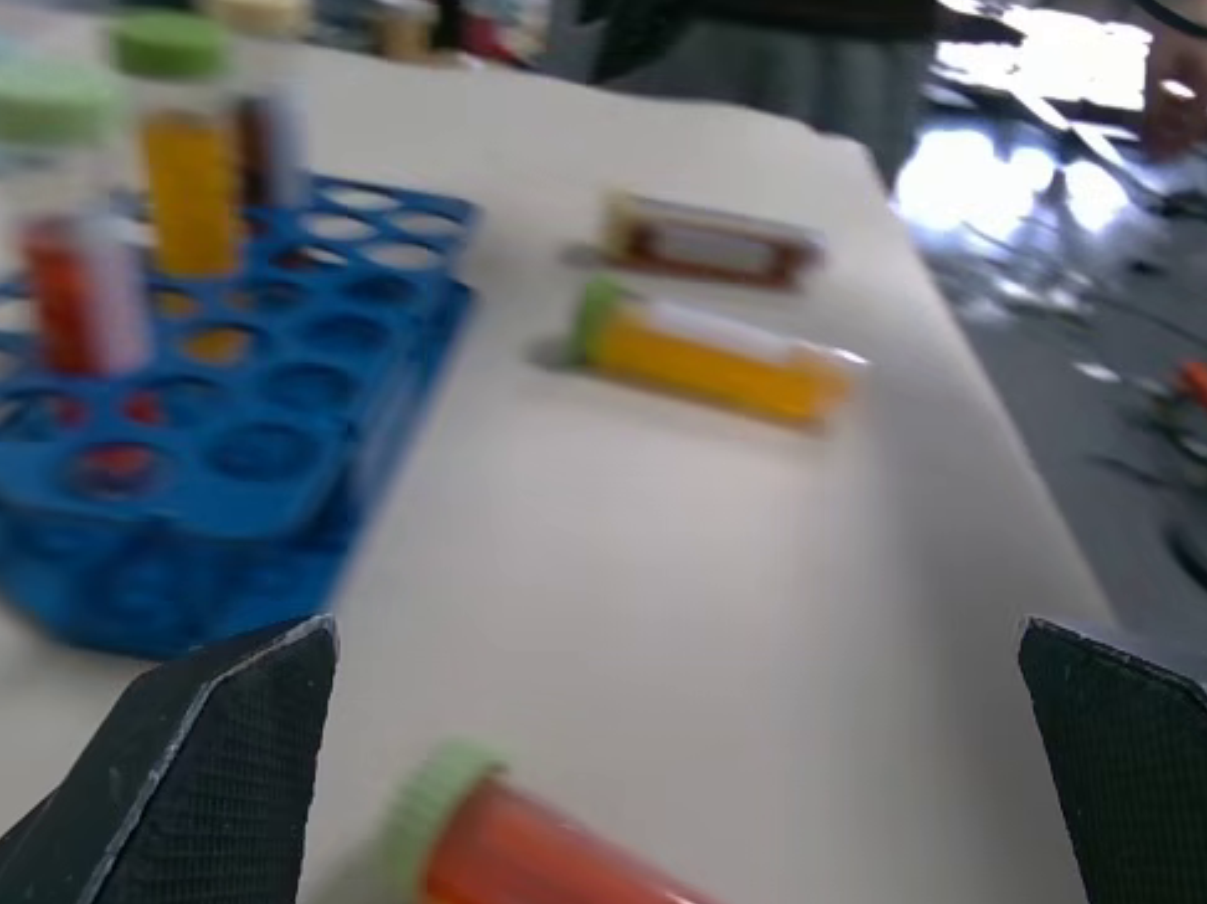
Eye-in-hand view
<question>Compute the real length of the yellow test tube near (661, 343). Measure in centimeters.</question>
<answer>around 10.9 cm</answer>
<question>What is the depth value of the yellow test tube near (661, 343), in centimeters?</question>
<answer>around 38.9 cm</answer>
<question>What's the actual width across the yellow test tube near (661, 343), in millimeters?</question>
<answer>around 32 mm</answer>
